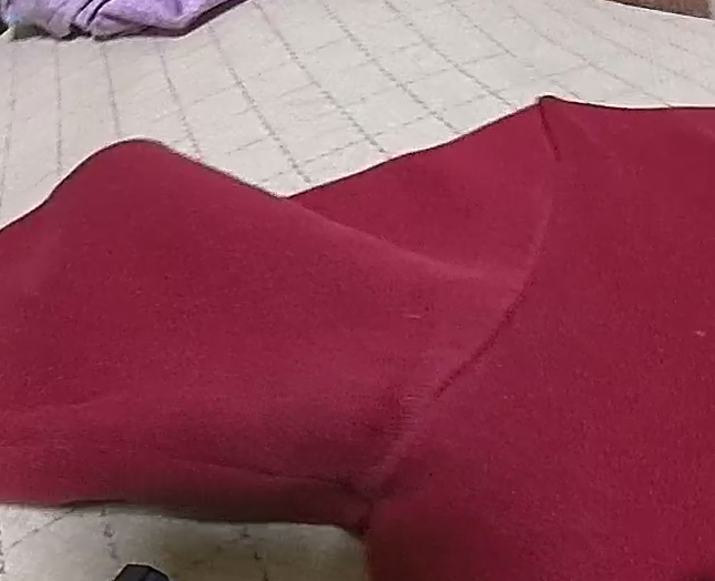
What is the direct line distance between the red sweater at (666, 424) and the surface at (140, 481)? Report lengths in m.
About 0.125 metres.
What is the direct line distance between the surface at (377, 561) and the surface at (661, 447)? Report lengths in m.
About 0.067 metres.
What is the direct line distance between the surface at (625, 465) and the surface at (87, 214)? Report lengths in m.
About 0.180 metres.
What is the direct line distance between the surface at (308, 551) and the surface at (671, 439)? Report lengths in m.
About 0.087 metres.
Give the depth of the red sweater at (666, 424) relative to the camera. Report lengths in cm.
I'd say 14.2 centimetres.
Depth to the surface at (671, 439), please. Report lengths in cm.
13.8 centimetres.
